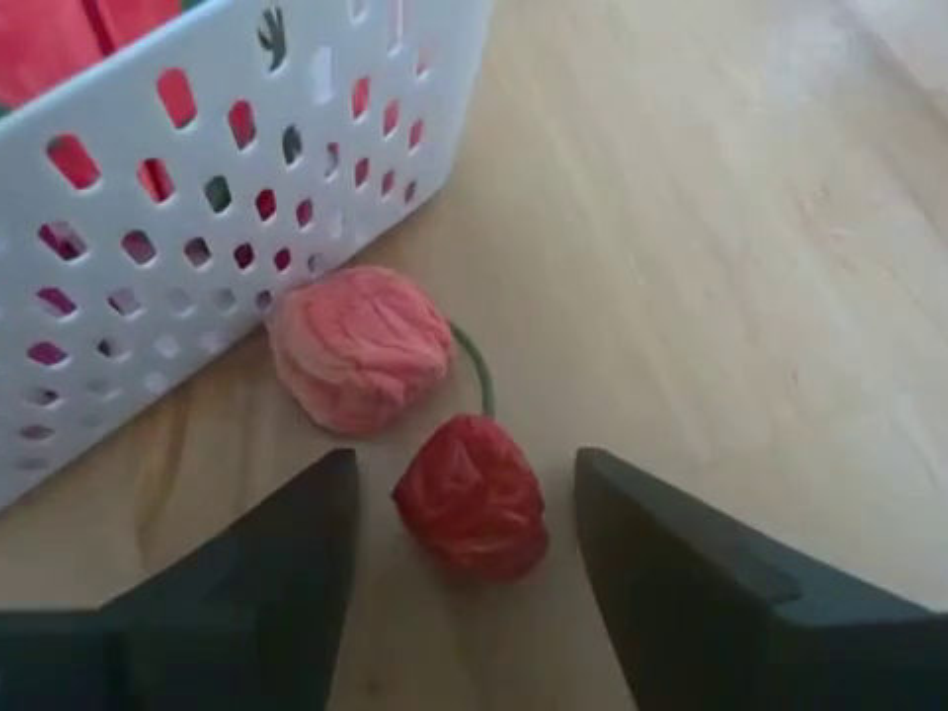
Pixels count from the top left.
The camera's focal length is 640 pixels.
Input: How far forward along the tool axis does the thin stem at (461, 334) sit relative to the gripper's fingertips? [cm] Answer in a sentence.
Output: Along where the gripper points, the separation between its tips and the thin stem at (461, 334) is 1.7 centimeters.
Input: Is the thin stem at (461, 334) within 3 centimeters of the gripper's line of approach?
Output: yep
